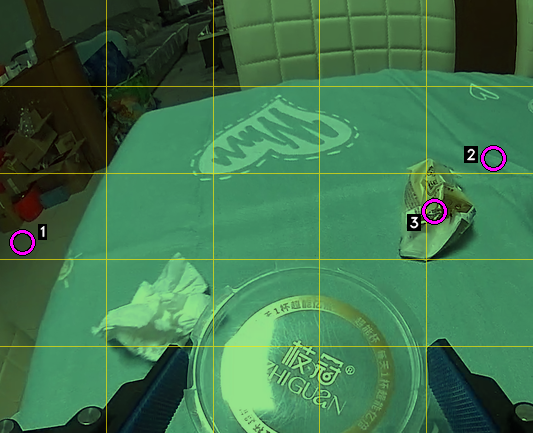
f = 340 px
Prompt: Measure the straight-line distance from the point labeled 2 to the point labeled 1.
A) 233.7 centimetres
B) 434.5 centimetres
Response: A

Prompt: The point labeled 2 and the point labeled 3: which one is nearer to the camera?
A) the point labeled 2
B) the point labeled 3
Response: B

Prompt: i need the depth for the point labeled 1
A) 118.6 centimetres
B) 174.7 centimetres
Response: B

